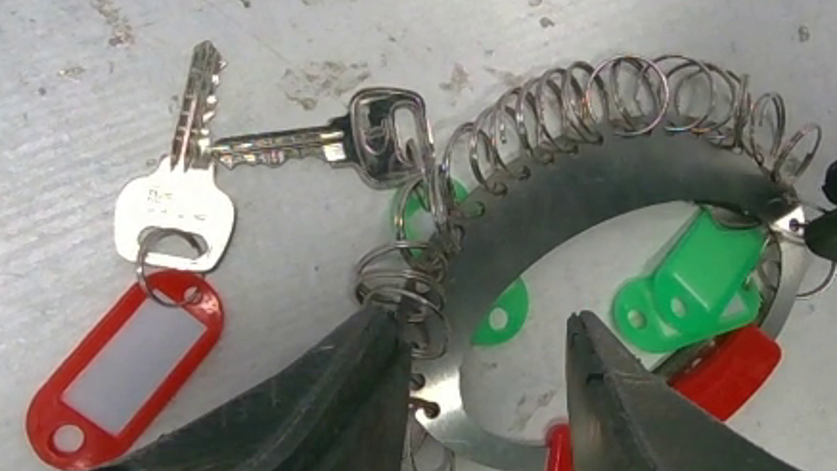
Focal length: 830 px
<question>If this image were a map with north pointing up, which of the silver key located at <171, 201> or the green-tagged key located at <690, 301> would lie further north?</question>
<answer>the silver key</answer>
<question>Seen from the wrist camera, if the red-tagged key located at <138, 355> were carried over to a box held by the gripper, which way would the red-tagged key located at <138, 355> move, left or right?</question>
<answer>right</answer>
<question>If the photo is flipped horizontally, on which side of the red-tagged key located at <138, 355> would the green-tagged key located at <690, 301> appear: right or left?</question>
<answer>left</answer>
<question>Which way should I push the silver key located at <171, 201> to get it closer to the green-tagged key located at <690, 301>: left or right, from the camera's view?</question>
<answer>right</answer>
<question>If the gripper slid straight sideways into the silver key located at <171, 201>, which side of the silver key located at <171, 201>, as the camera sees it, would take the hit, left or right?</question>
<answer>right</answer>
